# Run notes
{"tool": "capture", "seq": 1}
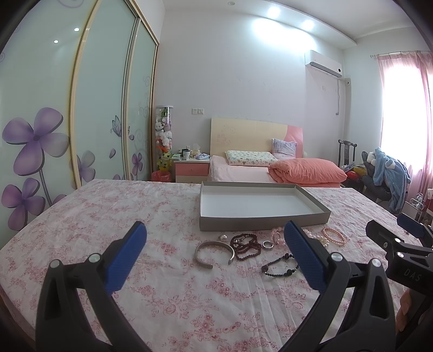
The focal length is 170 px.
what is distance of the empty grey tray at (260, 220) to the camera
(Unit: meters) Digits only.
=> 0.32
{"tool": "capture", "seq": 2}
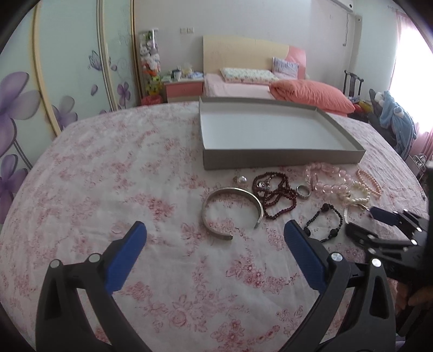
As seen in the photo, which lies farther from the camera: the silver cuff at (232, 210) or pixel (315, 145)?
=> pixel (315, 145)
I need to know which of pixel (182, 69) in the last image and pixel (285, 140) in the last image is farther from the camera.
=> pixel (182, 69) in the last image
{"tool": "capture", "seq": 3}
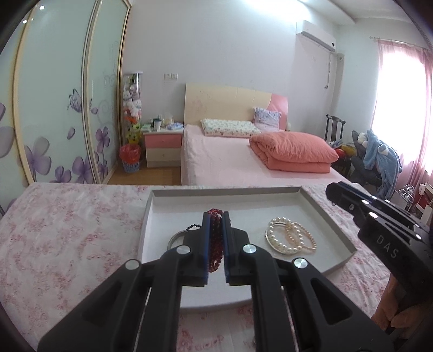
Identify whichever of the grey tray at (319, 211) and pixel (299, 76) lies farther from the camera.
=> pixel (299, 76)
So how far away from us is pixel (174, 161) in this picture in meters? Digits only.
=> 1.95
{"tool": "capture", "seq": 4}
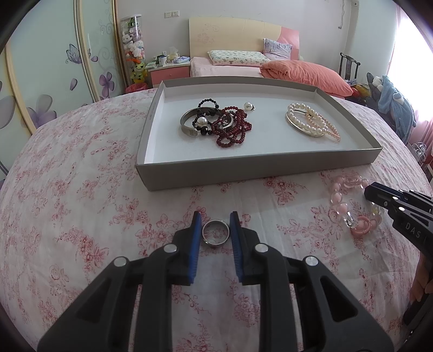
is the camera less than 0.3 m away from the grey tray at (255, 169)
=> Yes
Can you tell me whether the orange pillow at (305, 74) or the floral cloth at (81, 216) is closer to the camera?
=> floral cloth
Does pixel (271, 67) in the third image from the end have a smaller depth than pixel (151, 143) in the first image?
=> Yes
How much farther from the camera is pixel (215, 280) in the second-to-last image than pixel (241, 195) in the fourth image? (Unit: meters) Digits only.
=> 0.04
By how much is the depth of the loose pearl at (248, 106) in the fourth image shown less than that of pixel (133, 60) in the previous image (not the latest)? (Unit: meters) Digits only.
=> 1.29
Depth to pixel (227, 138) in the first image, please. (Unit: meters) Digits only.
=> 2.32
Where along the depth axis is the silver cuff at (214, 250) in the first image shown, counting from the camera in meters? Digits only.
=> 0.27
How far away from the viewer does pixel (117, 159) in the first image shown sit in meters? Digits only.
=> 1.38
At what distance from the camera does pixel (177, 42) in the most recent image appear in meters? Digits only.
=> 1.48
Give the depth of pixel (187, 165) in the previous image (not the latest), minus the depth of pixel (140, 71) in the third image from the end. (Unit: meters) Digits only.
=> -0.45
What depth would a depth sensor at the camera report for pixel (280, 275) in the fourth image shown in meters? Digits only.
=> 0.06
